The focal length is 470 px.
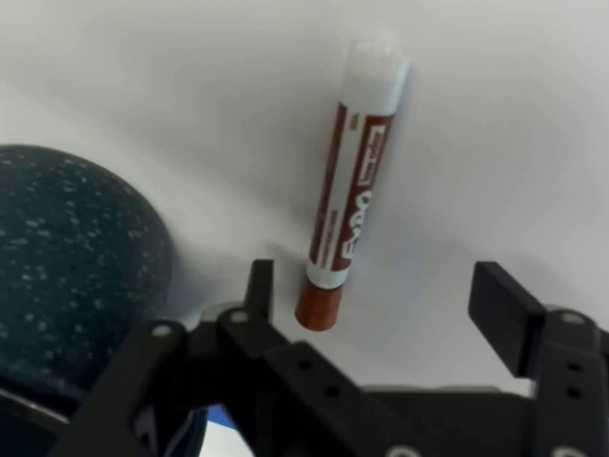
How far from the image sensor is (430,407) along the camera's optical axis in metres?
0.09

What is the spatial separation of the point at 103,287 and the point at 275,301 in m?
0.09

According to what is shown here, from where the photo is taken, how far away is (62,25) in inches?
5.34

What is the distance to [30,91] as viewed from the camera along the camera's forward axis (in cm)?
14.6

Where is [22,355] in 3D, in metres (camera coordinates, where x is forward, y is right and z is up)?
(0.097, -0.060, -0.027)

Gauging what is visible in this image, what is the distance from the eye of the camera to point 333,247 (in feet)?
0.58

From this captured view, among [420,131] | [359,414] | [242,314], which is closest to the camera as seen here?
[359,414]

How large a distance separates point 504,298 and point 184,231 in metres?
0.12

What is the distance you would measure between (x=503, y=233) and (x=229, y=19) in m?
0.13

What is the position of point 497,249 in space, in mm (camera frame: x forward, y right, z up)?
(200, 81, -9)

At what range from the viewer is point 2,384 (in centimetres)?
9.0

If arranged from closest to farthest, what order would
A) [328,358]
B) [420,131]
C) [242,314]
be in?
[242,314] → [420,131] → [328,358]

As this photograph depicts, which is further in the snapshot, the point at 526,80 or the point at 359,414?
the point at 526,80

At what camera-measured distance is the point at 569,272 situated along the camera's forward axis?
210 millimetres

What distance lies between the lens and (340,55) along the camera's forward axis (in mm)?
147

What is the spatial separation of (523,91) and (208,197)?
11.5 centimetres

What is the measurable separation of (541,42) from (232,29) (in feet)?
0.31

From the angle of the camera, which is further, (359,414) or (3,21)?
(3,21)

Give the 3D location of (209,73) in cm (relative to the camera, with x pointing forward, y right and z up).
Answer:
(14.7, -3.0, 4.9)

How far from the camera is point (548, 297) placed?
0.22 metres

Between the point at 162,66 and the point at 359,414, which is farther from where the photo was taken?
the point at 162,66

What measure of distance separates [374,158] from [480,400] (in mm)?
85

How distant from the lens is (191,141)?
0.527 ft
